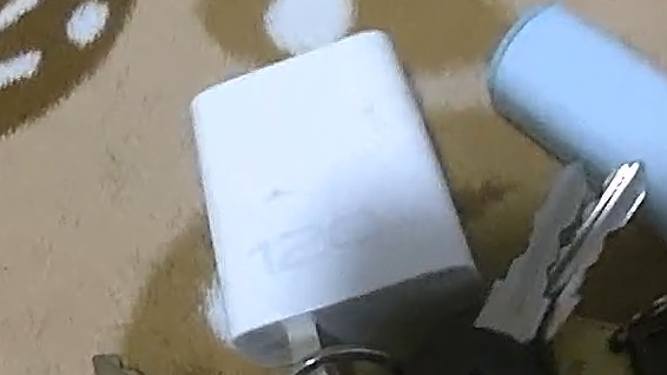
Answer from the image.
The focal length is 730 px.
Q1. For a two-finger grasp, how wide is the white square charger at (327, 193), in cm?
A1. 5 centimetres

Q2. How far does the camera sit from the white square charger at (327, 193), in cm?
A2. 15 centimetres

